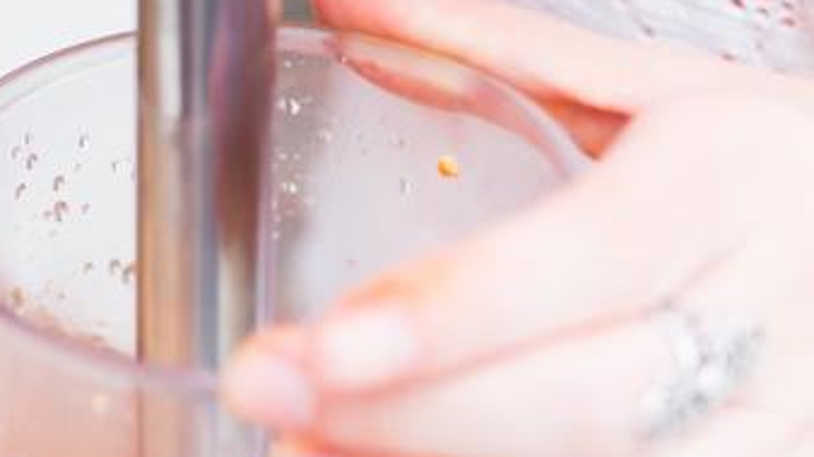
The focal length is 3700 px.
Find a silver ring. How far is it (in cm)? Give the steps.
Location: (697, 371)
Edges: (646, 441), (733, 325)
Apparent size = sqrt((733 - 646)^2 + (441 - 325)^2) = 145 px
True size: about 1.8 cm
Distance = focal length * true size / apparent size = 3700 * 1.8 / 145 = 45.9 cm
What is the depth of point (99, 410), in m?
0.491
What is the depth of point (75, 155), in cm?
53.3
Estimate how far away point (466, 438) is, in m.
0.446
